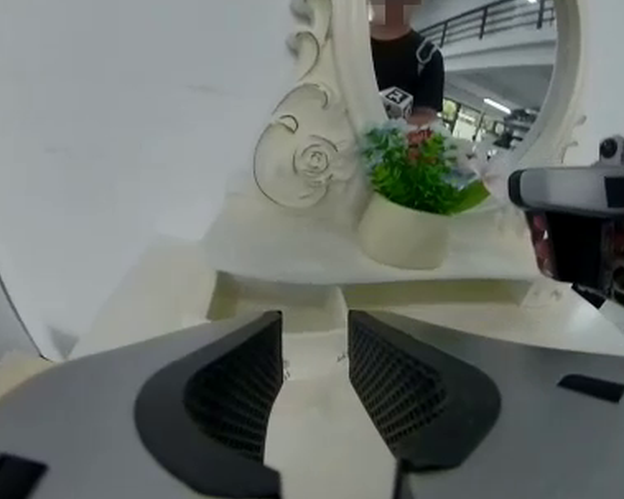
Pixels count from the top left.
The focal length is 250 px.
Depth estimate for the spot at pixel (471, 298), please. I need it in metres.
Depth: 0.438 m.
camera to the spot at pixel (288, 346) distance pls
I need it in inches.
The camera is 9.5 in from the spot at pixel (288, 346).
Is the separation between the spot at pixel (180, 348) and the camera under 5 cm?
No
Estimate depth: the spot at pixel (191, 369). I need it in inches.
Close to 2.8 in.
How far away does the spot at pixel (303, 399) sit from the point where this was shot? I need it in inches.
Roughly 10.1 in.
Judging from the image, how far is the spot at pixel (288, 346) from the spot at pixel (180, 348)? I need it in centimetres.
Around 17.1 cm.
